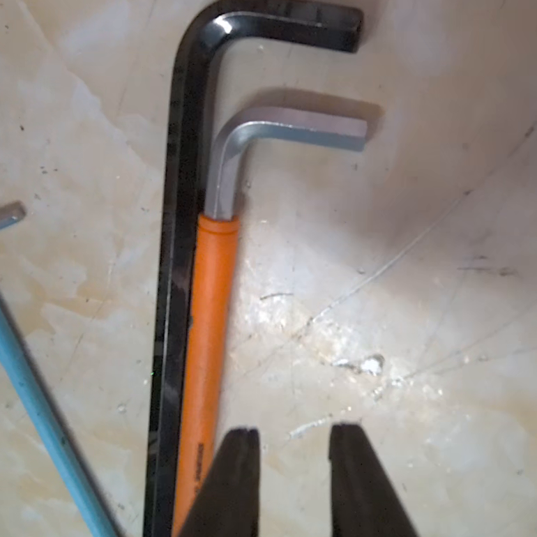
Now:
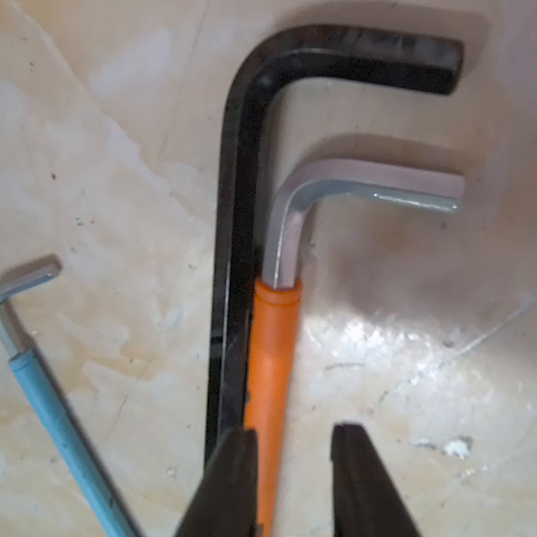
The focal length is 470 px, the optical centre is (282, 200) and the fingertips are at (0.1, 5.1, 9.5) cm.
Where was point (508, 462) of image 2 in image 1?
[412, 376]
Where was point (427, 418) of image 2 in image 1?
[346, 340]
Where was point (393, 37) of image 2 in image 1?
[310, 6]
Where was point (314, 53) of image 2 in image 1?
[247, 15]
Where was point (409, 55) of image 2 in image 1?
[323, 20]
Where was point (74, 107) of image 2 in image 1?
[43, 65]
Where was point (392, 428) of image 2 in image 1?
[317, 350]
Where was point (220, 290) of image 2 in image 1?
[167, 229]
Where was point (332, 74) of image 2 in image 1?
[262, 35]
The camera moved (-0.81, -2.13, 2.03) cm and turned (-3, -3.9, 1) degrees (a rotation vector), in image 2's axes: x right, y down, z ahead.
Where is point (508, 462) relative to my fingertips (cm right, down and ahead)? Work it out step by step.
Same point in image 1: (412, 376)
Lens distortion: small
With the camera's turn undone = (412, 376) rotated by (3, 3.9, -1) degrees = (447, 349)
Parallax in y = 349 - 462 = -113 px
Pixels from centre = 349 - 200 = 149 px
Depth = (focal length × move down - pixels from centre × move ahead) / parallax = (470 × (-2.13) - 149 × 2.03) / (-113) = (-1001.1 - 302.47) / (-113) = -1303.57 / (-113) = 11.5 cm
Right of the camera ≈ 5.5 cm
Down from the camera ≈ 6.0 cm
Offset = (right, down, depth) - fingertips = (5.5, 6.0, 11.5) - (0.1, 5.1, 9.5) = (5.4, 0.9, 2.0) cm
Between the fingers? no
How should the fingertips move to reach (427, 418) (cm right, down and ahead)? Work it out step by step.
Same point in image 1: (346, 340)
Lens distortion: small
With the camera's turn undone = (346, 340) rotated by (3, 3.9, -1) degrees = (380, 314)
Parallax in y = 314 - 418 = -104 px
Pixels from centre = 314 - 200 = 114 px
Depth = (focal length × move down - pixels from centre × move ahead) / parallax = (470 × (-2.13) - 114 × 2.03) / (-104) = (-1001.1 - 231.42) / (-104) = -1232.52 / (-104) = 11.9 cm
Right of the camera ≈ 3.6 cm
Down from the camera ≈ 5.1 cm
Offset = (right, down, depth) - fingertips = (3.6, 5.1, 11.9) - (0.1, 5.1, 9.5) = (3.5, 0.0, 2.4) cm
Between the fingers? no
